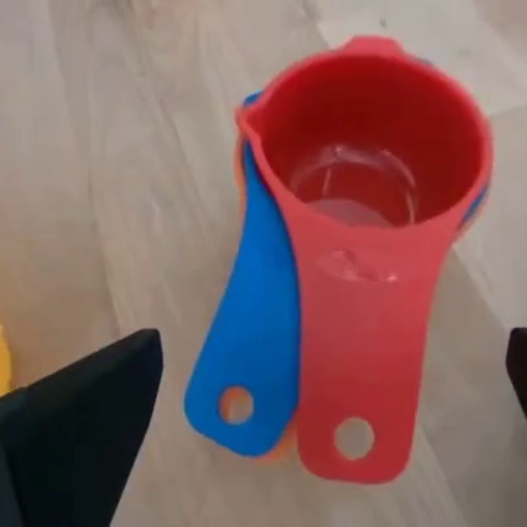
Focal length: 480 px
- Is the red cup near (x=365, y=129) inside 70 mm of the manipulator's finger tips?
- no
